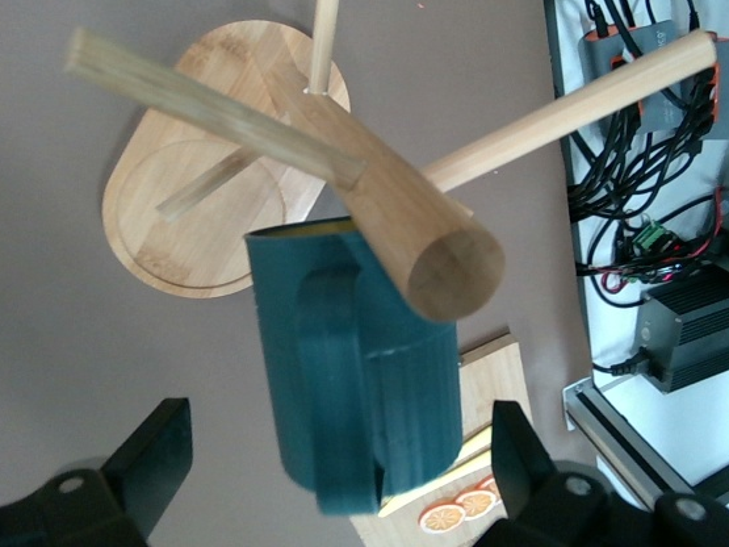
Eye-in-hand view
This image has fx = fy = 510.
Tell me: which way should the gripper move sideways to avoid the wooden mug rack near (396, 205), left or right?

Left.

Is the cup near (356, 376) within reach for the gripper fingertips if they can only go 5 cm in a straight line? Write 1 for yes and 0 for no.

1

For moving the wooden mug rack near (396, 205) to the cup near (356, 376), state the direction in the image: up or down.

Down.

